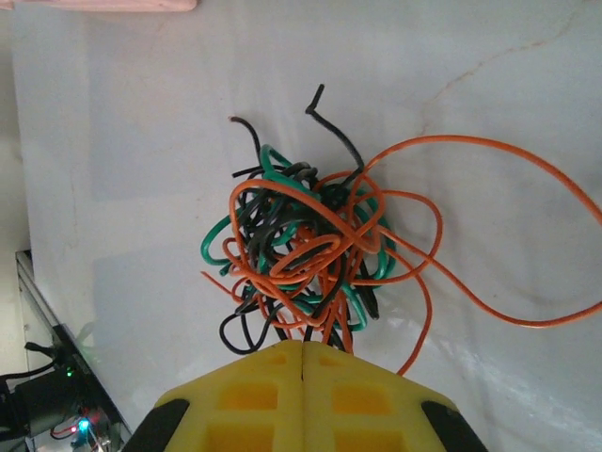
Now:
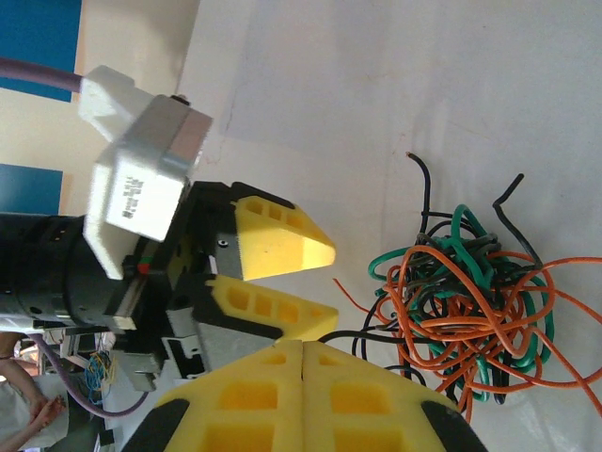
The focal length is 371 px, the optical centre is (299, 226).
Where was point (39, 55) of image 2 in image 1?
out of view
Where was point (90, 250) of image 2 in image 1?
out of view
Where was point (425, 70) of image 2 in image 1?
[195, 141]
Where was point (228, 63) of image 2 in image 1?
[56, 146]
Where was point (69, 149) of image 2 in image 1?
out of view
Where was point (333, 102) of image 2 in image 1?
[143, 177]
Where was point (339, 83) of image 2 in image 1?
[142, 159]
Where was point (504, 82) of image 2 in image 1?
[246, 147]
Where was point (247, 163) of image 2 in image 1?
[100, 243]
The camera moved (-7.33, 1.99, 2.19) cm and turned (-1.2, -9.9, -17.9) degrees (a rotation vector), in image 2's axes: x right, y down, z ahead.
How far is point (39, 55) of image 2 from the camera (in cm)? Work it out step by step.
In image 1: out of view, so can't triangulate
Estimated depth ≈ 52.5 cm
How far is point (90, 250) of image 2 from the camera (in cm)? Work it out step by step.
In image 1: out of view, so can't triangulate
Estimated depth ≈ 17.4 cm
